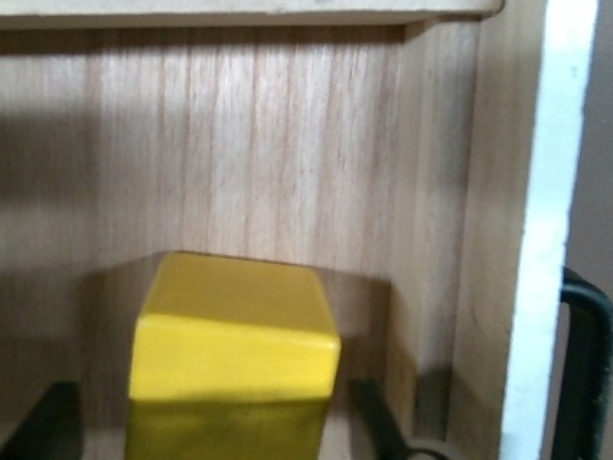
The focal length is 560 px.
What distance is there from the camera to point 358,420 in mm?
144

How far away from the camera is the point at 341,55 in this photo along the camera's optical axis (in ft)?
0.534

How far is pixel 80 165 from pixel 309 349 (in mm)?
91

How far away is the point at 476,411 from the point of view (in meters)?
0.140

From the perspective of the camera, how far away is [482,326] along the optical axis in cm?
13.6

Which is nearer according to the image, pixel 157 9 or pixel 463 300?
pixel 157 9

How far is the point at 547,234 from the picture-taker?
0.380 feet

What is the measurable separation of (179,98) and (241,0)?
6.1cm

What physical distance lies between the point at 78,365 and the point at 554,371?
163mm

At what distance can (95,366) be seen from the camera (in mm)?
185

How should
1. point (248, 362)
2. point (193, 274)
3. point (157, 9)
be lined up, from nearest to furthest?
point (157, 9), point (248, 362), point (193, 274)

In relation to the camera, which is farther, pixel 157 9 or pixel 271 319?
pixel 271 319

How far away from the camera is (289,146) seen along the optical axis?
0.170 meters

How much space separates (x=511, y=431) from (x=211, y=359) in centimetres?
6.9

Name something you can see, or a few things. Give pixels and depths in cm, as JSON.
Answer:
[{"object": "block", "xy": [231, 377], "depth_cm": 13.9}, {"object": "open drawer", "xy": [221, 150], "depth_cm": 17.0}]

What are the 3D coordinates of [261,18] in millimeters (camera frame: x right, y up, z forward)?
(-10, 46, 119)

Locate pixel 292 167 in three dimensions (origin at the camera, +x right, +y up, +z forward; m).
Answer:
(-0.005, 0.019, 0.172)

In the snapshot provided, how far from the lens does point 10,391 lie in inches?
7.29
